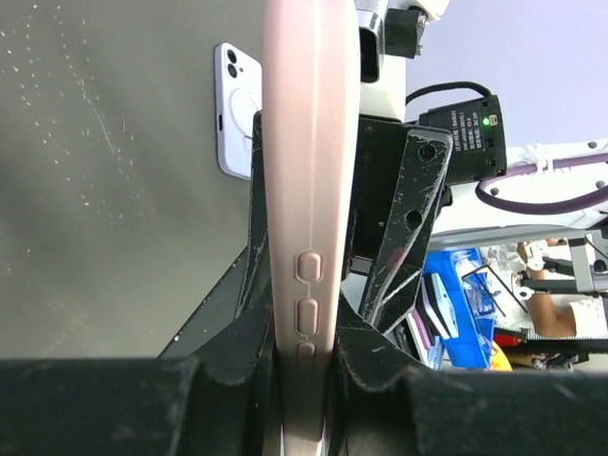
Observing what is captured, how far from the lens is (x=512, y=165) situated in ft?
1.15

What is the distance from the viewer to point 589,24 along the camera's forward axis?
630mm

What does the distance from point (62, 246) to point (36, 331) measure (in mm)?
60

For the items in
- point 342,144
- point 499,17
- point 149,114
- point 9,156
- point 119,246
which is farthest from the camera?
point 499,17

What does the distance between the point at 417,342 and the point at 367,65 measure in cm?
66.7

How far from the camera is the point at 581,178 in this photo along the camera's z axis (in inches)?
13.62

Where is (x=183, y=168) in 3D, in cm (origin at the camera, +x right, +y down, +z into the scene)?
(-11.6, -5.7, 40.0)

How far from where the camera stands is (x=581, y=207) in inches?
13.78

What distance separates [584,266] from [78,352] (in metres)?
0.98

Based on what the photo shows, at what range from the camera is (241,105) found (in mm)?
473

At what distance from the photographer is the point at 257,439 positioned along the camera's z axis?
64 millimetres

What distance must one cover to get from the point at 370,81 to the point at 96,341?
263mm

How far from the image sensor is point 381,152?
220mm

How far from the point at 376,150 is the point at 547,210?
219mm

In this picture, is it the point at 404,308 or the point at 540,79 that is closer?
the point at 404,308

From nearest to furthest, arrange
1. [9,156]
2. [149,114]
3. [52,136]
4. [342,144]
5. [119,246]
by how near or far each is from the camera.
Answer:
[342,144] → [9,156] → [52,136] → [119,246] → [149,114]

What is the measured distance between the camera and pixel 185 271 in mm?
384

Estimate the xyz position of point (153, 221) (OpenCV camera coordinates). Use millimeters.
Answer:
(-132, -6, 362)

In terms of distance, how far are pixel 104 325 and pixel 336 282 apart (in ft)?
0.94

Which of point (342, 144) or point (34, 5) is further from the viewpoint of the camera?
point (34, 5)

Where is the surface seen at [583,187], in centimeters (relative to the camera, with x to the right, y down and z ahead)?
(23.3, -3.4, 34.6)

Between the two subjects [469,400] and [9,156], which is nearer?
[469,400]

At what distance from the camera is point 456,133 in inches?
10.95
